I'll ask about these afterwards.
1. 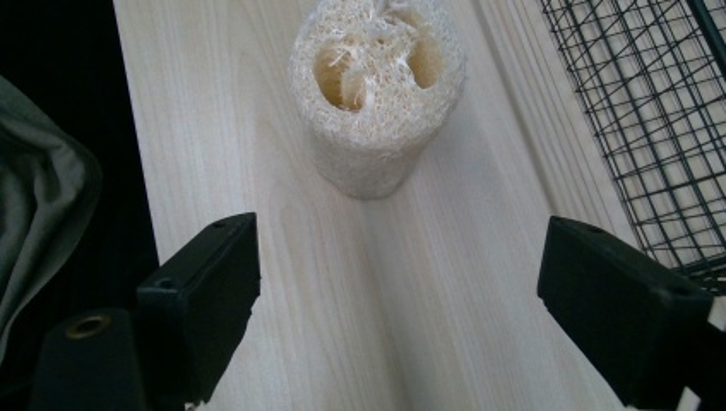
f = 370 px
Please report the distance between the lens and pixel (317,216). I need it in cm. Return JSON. {"estimate_cm": 19.8}
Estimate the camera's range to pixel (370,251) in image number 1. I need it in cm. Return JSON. {"estimate_cm": 19.5}
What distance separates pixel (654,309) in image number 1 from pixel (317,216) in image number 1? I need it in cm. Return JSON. {"estimate_cm": 15.4}
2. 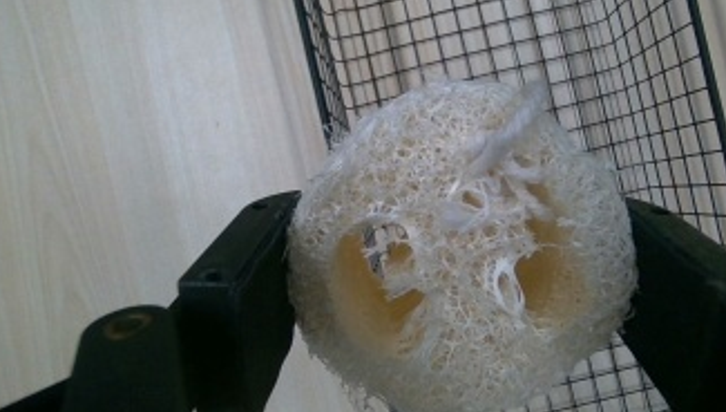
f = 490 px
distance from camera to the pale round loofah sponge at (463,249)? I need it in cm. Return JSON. {"estimate_cm": 7.0}
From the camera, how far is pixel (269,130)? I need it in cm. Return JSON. {"estimate_cm": 26.6}
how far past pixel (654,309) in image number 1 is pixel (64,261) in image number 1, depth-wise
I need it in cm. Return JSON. {"estimate_cm": 21.6}
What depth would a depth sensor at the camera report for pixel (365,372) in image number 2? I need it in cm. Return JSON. {"estimate_cm": 7.7}
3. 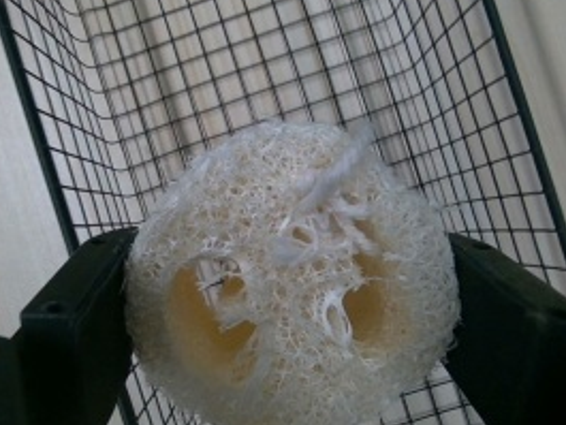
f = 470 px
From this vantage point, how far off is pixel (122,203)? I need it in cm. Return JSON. {"estimate_cm": 21.9}
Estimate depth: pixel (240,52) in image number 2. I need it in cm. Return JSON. {"estimate_cm": 26.6}
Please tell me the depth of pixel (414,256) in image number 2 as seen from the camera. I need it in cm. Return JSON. {"estimate_cm": 7.2}
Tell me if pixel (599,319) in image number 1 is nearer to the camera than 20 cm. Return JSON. {"estimate": true}
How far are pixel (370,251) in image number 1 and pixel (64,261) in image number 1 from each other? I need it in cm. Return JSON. {"estimate_cm": 24.7}
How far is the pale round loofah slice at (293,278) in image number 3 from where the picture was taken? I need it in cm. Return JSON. {"estimate_cm": 7.1}
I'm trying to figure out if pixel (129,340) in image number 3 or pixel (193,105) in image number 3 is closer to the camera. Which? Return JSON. {"estimate": "pixel (129,340) in image number 3"}
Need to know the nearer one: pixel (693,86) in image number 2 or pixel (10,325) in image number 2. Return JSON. {"estimate": "pixel (693,86) in image number 2"}
